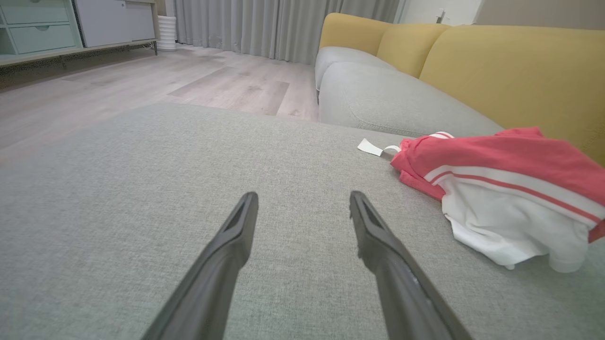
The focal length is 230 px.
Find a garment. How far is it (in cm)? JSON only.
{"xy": [501, 188], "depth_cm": 18.8}
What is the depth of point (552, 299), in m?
0.165
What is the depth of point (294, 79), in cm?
237.4
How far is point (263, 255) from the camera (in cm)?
17.1
